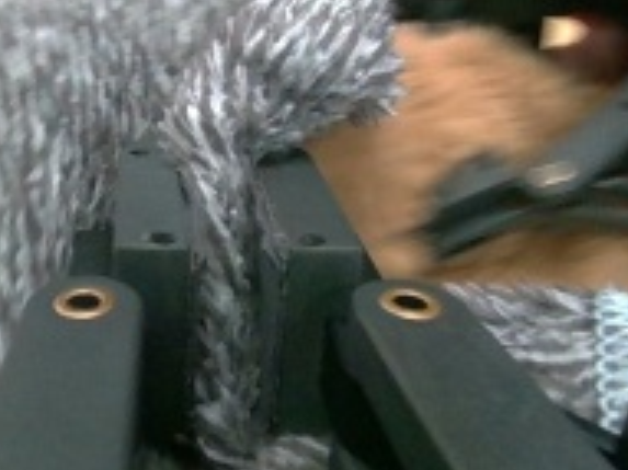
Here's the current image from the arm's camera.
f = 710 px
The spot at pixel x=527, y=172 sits 16 cm from the camera.
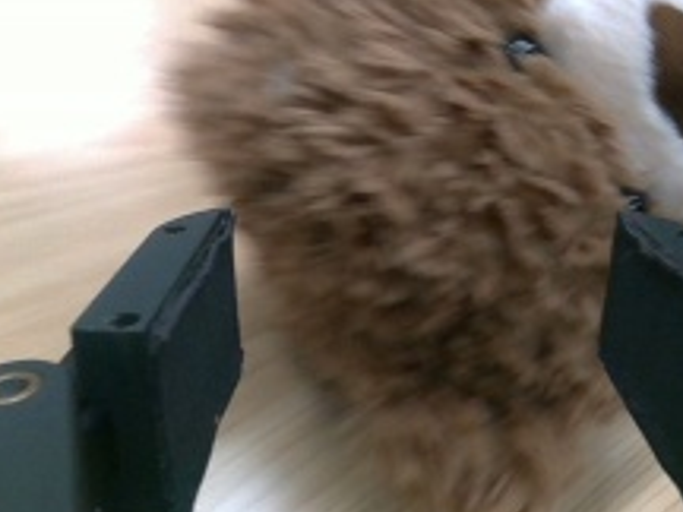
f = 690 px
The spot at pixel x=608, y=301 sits 11 cm from the camera.
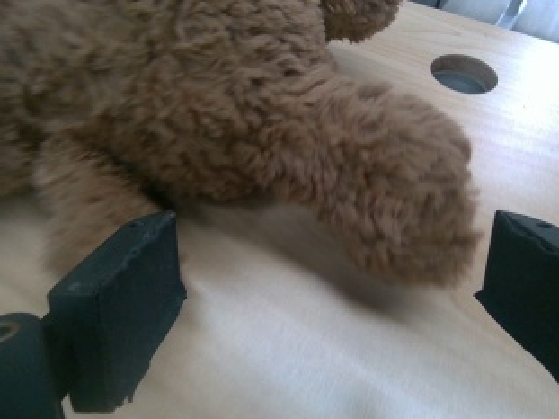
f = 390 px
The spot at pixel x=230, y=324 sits 17 cm from the camera.
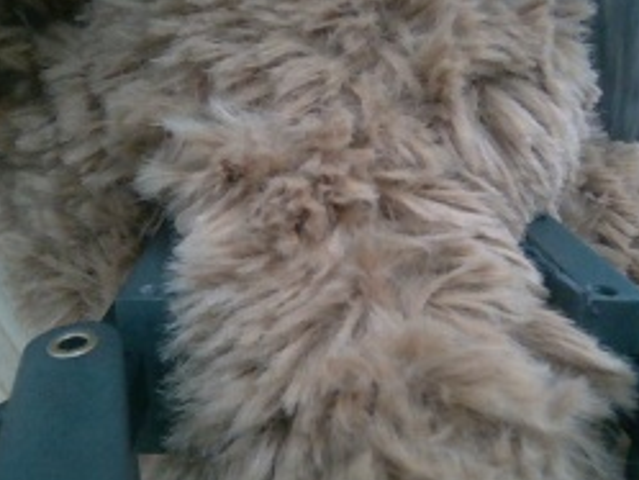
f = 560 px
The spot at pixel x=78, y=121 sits 9 cm from the camera.
